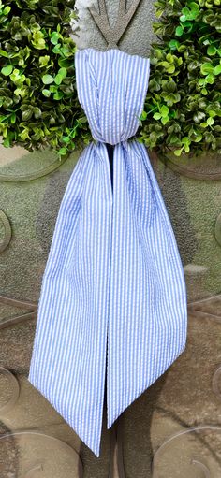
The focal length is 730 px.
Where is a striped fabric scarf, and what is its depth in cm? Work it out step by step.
Location: (110, 262)
Edge pixels: (98, 456), (121, 51)
Span in the image = √((121 − 98)² + (456 − 51)²) = 406 px
True span ≈ 66.0 cm
Distance = focal length × true span ÷ span in the image = 730 × 66.0 ÷ 406 = 118.7 cm
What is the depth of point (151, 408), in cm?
139.2
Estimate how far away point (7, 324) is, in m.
1.360
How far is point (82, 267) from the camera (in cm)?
119.4
